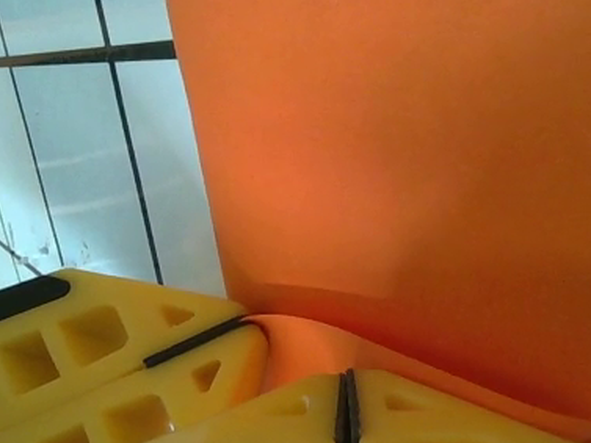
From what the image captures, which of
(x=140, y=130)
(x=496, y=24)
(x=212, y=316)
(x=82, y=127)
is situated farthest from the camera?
(x=82, y=127)

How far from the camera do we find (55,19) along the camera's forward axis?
0.592 feet

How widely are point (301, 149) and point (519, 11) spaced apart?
47 millimetres

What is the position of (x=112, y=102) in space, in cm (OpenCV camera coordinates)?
(-4.8, -3.2, 16.5)

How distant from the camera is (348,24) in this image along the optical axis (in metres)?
0.09

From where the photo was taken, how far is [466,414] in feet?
0.24

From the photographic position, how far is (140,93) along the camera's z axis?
14.9 cm

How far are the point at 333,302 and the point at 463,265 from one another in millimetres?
32

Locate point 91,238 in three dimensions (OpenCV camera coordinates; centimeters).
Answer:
(-6.9, 0.6, 21.7)

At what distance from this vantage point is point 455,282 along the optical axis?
85mm

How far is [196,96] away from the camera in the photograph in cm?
12.5

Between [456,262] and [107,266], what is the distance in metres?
0.15

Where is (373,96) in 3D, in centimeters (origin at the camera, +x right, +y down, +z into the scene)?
(1.1, -1.8, 8.6)

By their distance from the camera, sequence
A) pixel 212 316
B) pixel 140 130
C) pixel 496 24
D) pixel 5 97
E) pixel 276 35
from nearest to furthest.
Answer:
pixel 496 24 < pixel 276 35 < pixel 212 316 < pixel 140 130 < pixel 5 97

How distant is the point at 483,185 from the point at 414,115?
0.01 metres

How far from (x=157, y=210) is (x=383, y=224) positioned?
8.6cm

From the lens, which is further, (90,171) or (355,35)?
(90,171)

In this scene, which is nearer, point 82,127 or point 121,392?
point 121,392

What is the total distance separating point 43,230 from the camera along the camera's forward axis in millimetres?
272

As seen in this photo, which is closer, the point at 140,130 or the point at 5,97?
the point at 140,130

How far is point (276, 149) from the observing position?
0.11 m

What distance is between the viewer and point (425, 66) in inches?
3.02
